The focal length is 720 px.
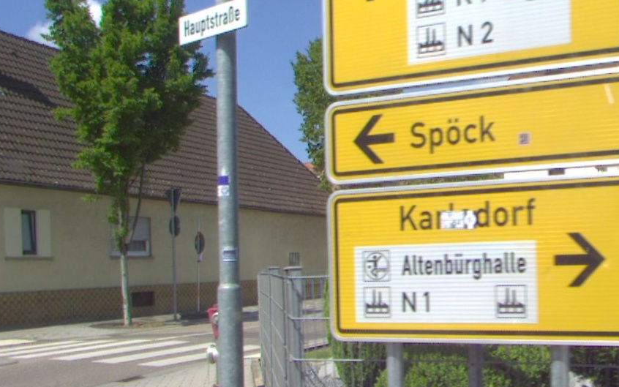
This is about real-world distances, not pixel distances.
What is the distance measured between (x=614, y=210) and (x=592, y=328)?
441 mm

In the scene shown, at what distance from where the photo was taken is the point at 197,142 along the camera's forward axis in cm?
3048

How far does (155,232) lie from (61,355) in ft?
39.4

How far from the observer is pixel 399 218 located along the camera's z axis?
10.1 feet

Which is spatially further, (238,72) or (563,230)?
(238,72)

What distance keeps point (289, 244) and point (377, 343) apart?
94.2 ft

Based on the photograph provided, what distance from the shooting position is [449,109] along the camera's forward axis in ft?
9.65

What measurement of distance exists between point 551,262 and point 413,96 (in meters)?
1.11

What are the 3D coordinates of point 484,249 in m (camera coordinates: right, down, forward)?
(0.70, 0.21, 2.81)

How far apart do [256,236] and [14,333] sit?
12.2 meters

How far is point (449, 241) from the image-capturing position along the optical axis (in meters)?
2.89

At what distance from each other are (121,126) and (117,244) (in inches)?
129

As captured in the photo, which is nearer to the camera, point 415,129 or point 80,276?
point 415,129

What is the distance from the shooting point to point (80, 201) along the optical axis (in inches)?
917

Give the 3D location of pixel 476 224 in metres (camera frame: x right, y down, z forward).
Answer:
(0.73, 0.12, 3.07)

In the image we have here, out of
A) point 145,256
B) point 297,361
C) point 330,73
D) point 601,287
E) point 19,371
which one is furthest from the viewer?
point 145,256

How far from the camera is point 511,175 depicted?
305 cm

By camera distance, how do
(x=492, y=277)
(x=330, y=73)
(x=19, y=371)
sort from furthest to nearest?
(x=19, y=371) → (x=330, y=73) → (x=492, y=277)

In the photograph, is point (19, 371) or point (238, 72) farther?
point (19, 371)

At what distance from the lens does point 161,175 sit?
87.7ft

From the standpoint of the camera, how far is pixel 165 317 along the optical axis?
23249 mm

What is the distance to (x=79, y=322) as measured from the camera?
21885mm

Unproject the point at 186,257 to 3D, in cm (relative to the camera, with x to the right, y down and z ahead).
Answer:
(-419, 221, 2684)
